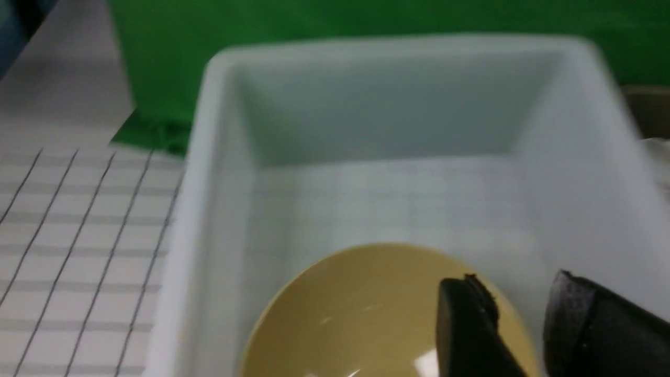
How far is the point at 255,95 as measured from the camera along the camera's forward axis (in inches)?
20.88

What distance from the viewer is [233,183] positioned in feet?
1.714

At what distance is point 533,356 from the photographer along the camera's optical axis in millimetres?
388

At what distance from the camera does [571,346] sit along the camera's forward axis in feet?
0.352

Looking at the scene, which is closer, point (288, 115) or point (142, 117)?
point (288, 115)

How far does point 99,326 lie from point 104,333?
11mm

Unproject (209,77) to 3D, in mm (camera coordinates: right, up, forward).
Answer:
(-133, 123, 496)

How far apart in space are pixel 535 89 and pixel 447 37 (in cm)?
11.7

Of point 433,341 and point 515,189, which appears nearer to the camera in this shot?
point 433,341

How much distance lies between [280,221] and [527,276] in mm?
288

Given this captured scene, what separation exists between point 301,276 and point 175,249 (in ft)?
0.361

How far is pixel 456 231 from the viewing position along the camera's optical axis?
0.561 m

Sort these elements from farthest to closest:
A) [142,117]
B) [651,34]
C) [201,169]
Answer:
[142,117] → [651,34] → [201,169]

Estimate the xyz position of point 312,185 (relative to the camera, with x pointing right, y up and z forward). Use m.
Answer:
(-0.031, 0.012, 0.603)

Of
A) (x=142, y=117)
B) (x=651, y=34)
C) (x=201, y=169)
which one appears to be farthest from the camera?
(x=142, y=117)

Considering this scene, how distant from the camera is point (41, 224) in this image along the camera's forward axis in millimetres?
567

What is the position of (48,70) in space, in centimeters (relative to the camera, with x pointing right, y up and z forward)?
(-45.6, 19.6, 75.1)

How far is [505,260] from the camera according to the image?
0.538 meters

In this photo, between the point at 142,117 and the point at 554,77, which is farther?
the point at 142,117

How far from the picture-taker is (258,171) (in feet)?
2.016

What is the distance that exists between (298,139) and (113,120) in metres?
0.292

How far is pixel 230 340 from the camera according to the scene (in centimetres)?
44.5

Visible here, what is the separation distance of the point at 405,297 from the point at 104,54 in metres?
0.646
